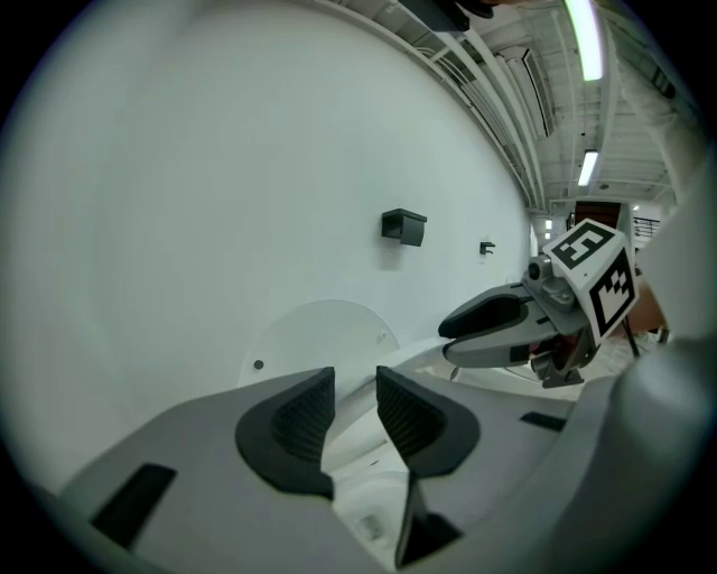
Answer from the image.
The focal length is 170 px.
Query: The small black box at [402, 225] further away than the spot at pixel [433, 289]? Return JSON.
Result: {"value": false}
Query: Guess how far the spot at pixel [232, 216] is from the lens. [cm] Round it. Return JSON.
Result: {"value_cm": 40}
Query: For the log: distance between the small black box at [402, 225] and the spot at pixel [433, 289], in cm? Round it. Return JSON.
Result: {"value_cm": 48}
Query: Need the camera-distance difference: the spot at pixel [345, 344] minus the spot at pixel [513, 303]. [cm] Round it. Return JSON.
Result: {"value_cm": 17}
